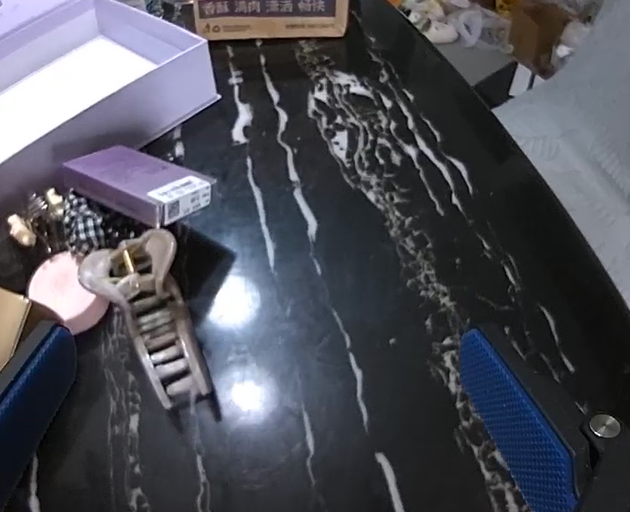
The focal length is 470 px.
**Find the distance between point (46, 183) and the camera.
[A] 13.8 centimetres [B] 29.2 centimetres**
[B] 29.2 centimetres

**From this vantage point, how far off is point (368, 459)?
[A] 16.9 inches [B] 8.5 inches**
[B] 8.5 inches

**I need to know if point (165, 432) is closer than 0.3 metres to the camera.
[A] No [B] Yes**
[B] Yes

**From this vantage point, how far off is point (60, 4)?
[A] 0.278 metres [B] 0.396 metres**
[B] 0.396 metres

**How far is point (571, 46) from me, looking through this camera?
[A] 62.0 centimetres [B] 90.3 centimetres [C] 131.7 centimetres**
[C] 131.7 centimetres

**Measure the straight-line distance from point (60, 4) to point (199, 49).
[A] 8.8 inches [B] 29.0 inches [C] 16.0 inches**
[A] 8.8 inches

